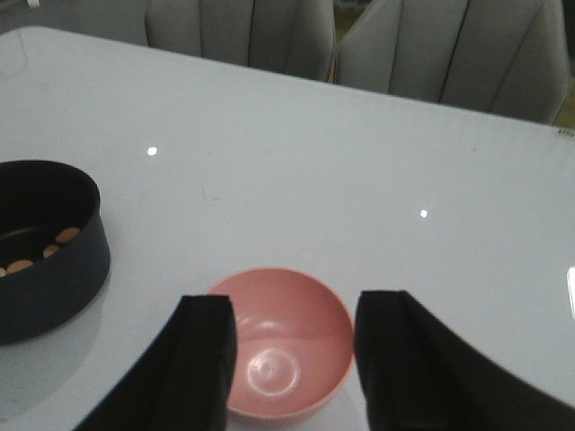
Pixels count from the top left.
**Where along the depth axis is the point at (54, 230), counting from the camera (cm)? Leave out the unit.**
49.7

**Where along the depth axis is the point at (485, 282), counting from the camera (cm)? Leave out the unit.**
47.1

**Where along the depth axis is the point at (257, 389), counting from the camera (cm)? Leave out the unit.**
35.5

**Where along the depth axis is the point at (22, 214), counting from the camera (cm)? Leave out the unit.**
48.7

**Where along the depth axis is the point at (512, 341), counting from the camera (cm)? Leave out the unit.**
41.4

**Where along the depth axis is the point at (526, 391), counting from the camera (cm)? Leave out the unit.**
7.3

